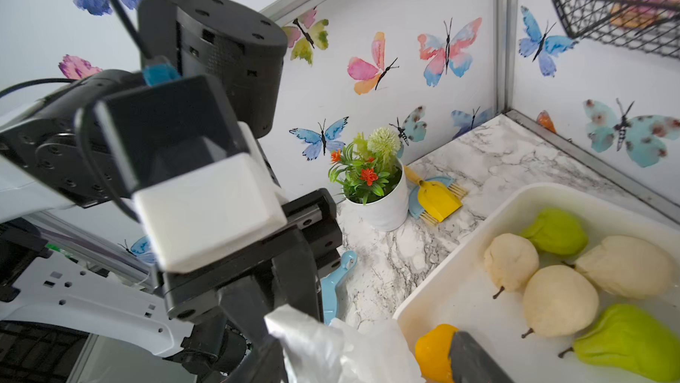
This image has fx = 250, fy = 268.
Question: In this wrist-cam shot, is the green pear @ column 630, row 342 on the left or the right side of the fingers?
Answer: Right for the green pear @ column 630, row 342.

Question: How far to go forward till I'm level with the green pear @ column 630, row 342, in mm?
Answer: About 118 mm along the axis.

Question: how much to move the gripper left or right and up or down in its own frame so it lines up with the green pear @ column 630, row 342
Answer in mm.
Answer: It's 288 mm right and 153 mm down in the gripper's frame.

